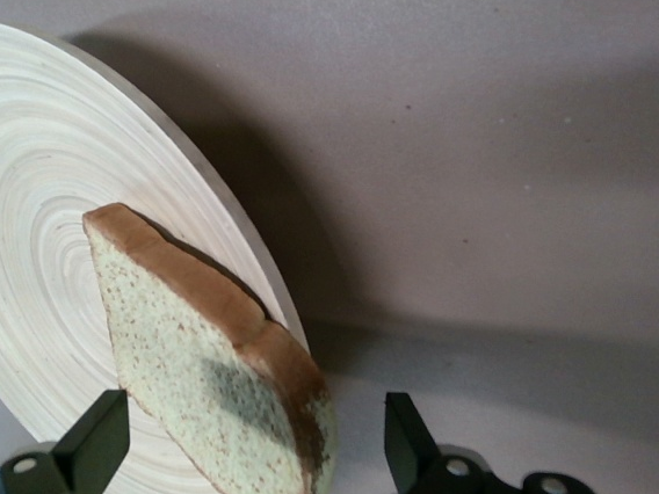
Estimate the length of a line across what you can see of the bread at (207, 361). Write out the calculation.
Actual span ≈ 14.9 cm
Opposite edges: (83, 227), (326, 491)
Span in pixels = √((326 − 83)² + (491 − 227)²) = 359 px
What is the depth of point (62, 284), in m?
0.277
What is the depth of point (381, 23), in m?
0.141
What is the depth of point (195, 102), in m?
0.189
